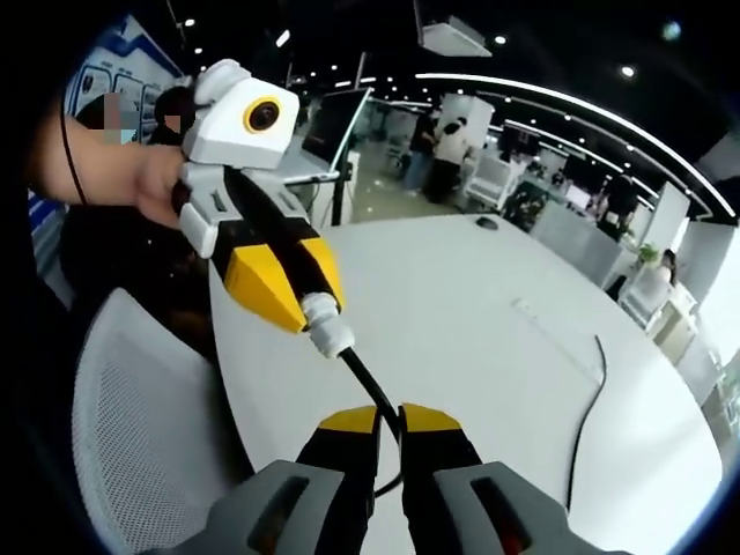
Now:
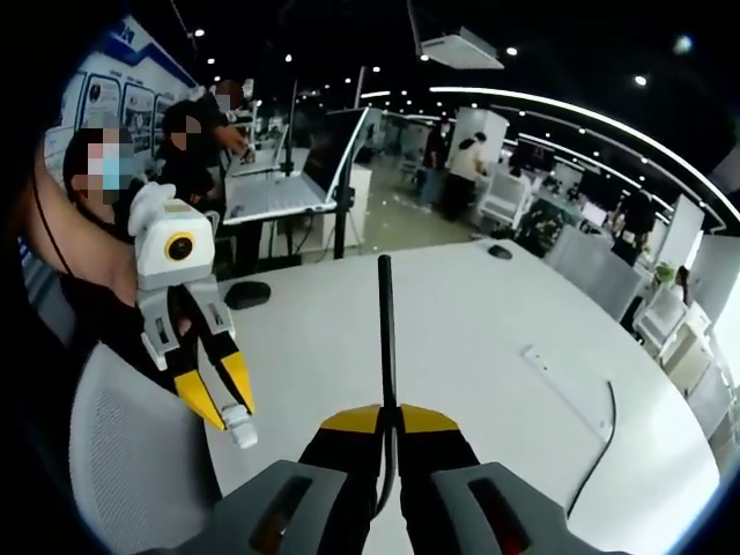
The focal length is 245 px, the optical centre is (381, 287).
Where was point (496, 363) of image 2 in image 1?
[490, 310]
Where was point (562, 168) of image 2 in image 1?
[547, 153]
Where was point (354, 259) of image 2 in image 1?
[352, 226]
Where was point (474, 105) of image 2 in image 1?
[460, 92]
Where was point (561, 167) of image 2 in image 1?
[546, 152]
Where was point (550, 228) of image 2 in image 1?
[535, 208]
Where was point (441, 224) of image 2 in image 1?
[427, 206]
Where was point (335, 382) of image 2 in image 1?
[349, 321]
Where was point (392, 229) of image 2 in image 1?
[378, 212]
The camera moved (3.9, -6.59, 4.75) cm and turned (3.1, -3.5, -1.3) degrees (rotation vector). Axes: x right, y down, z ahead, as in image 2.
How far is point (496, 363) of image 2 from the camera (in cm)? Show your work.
Same point in image 1: (490, 310)
Lens distortion: too large to triangulate
Estimated depth ~ 41.8 cm
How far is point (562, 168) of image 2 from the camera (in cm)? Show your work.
Same point in image 1: (547, 153)
Lens distortion: too large to triangulate
Estimated depth ~ 280.0 cm
